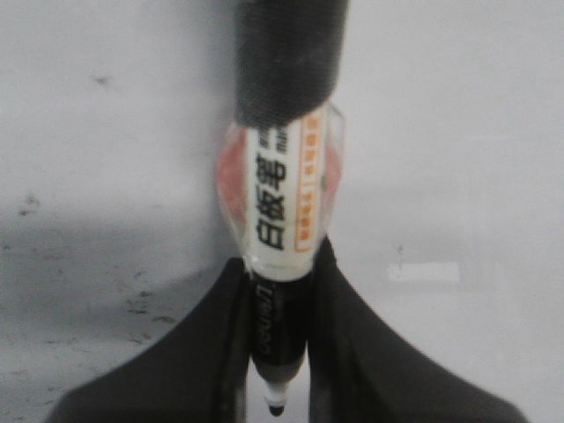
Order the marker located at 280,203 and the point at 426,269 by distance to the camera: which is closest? marker located at 280,203
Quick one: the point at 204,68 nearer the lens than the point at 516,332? yes
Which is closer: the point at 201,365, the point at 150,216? point at 201,365
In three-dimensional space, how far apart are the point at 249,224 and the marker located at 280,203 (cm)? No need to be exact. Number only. 1
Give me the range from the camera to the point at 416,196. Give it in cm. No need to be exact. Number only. 12
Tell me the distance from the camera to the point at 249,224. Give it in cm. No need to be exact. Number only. 10
